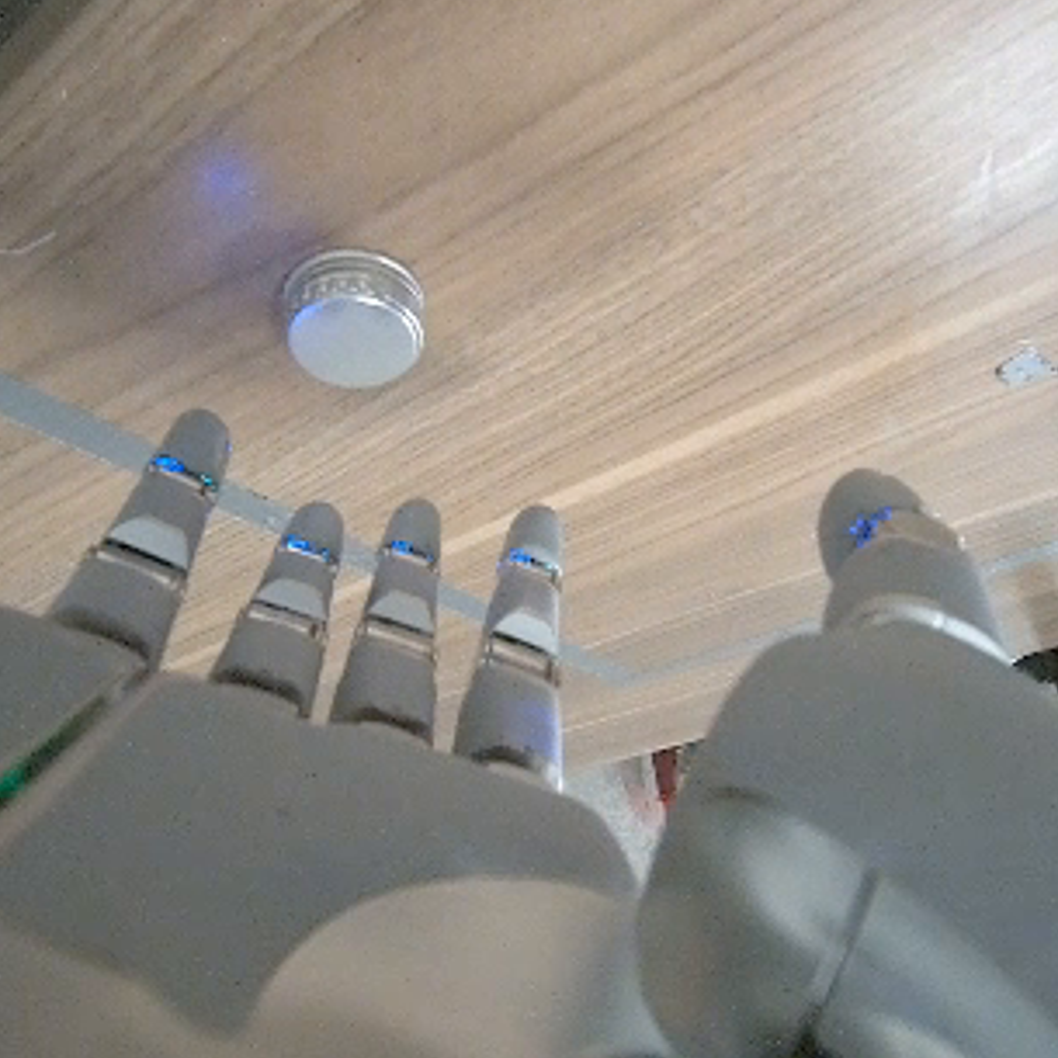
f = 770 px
Q1. Quick check: width of the bottle cap in cm? Format: JSON
A1. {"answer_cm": 3.5}

Q2. what is distance of the bottle cap to the camera
Use cm. Format: JSON
A2. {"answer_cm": 20.2}

